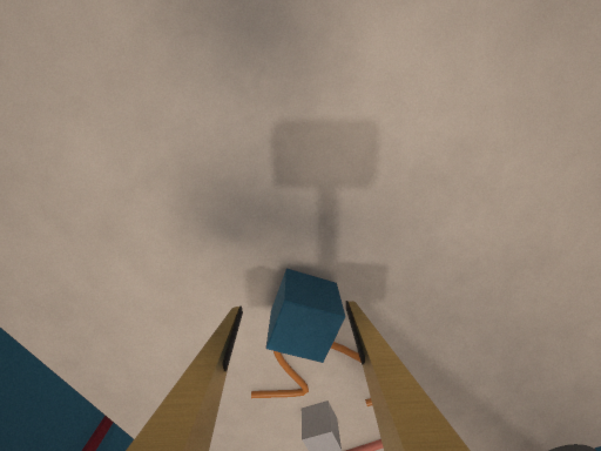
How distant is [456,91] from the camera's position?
7.10 inches

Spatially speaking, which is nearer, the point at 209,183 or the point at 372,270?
the point at 209,183

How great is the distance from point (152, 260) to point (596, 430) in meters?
0.527

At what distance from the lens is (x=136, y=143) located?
0.189m

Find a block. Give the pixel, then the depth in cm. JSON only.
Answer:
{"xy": [305, 316], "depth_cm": 18.7}

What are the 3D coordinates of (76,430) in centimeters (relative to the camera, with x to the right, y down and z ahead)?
(-115.9, 106.2, 135.8)

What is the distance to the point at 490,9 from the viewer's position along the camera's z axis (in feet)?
0.540

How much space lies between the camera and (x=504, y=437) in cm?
31.1

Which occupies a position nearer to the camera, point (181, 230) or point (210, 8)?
point (210, 8)

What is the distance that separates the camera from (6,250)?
216 mm

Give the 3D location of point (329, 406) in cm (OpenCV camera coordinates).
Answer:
(3.1, 19.3, 27.9)

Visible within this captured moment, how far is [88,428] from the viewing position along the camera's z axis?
135.3 centimetres

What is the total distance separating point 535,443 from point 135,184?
0.516m

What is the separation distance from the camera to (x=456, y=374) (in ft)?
0.897

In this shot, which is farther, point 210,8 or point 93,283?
point 93,283

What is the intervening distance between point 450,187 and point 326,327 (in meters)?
0.143

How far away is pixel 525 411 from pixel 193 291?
0.385 metres

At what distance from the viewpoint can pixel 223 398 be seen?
0.280 m
